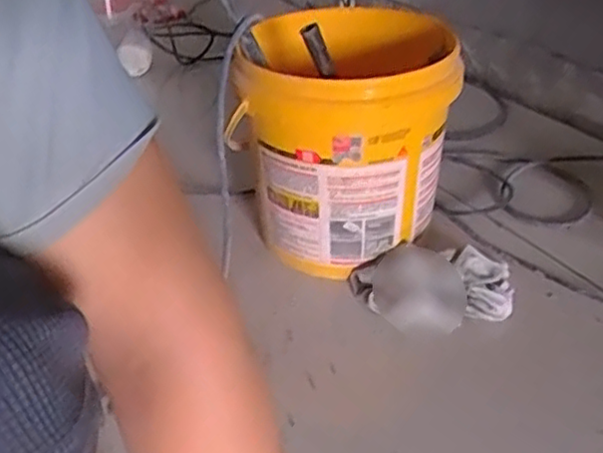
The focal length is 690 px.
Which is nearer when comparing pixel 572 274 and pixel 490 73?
pixel 572 274

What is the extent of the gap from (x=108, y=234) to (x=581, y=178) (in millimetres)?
830

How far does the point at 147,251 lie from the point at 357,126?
0.404 m

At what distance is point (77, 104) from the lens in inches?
9.80

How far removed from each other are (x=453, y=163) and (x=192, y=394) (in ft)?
2.308

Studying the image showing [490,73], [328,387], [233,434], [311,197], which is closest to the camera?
[233,434]

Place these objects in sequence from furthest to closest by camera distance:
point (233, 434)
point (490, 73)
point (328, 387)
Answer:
1. point (490, 73)
2. point (328, 387)
3. point (233, 434)

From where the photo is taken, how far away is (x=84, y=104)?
0.252m

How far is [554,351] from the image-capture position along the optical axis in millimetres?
678

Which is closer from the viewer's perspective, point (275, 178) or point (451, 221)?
point (275, 178)

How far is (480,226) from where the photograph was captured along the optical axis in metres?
0.863

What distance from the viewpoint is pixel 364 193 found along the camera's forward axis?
70.8cm

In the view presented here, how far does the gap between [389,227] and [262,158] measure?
0.156m

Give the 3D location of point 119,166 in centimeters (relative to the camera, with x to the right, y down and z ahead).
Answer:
(-6.9, -2.3, 25.7)

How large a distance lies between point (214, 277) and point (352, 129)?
36.7cm

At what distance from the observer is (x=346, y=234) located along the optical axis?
28.98 inches

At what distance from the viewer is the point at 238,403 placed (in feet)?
1.088

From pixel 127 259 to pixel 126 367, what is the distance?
56 millimetres

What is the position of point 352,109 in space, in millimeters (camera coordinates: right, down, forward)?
(48, -111, 651)

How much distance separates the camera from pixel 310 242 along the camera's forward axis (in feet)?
2.479

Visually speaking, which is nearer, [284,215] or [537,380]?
[537,380]

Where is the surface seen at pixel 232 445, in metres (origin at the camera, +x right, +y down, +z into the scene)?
(-0.034, 0.107, 0.334)

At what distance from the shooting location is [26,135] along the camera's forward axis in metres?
0.234
